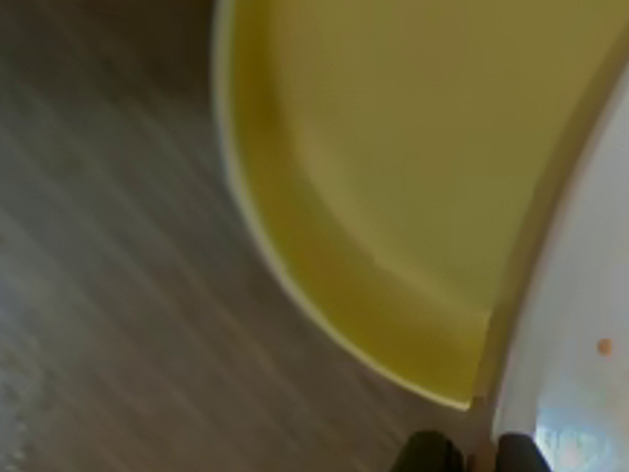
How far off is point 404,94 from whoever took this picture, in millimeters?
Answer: About 223 millimeters
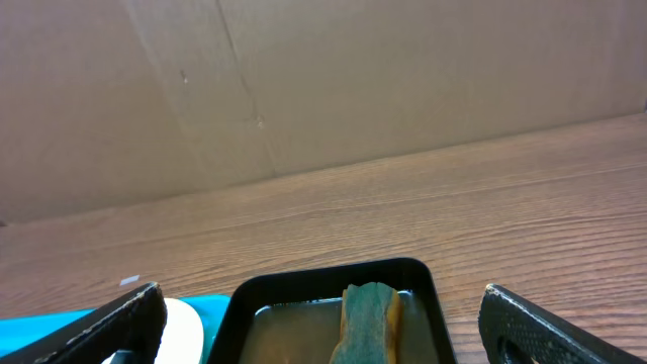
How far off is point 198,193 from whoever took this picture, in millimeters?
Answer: About 673 millimeters
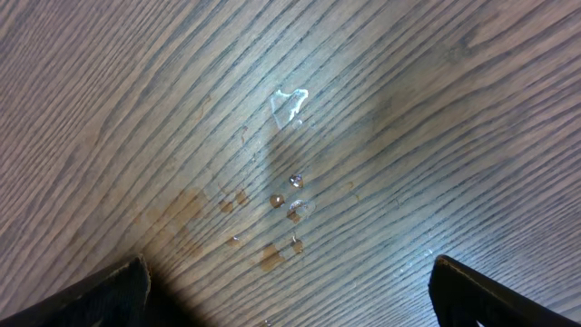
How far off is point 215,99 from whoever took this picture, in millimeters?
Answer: About 190 millimeters
